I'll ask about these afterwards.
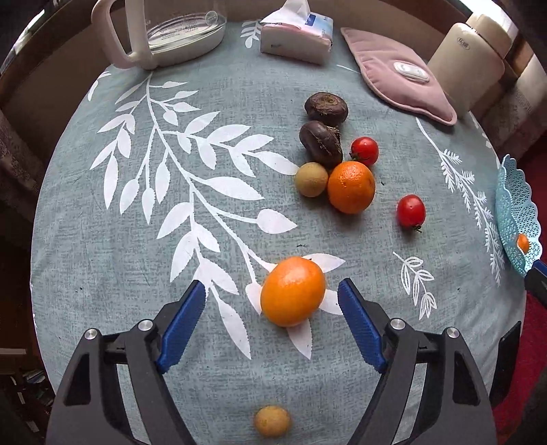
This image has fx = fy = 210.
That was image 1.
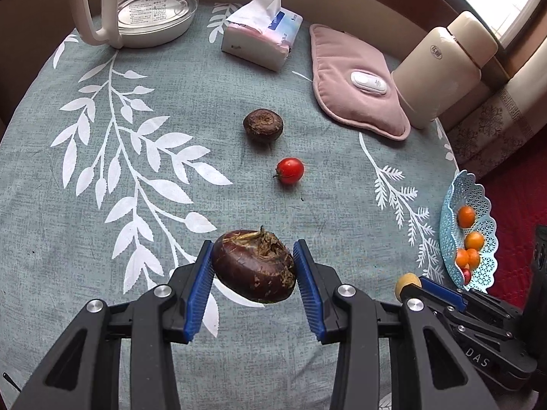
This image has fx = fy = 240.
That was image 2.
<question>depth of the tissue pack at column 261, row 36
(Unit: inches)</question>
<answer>Approximately 10.5in.</answer>
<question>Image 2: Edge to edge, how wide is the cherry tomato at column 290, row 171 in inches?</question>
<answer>My estimate is 1.2in.</answer>
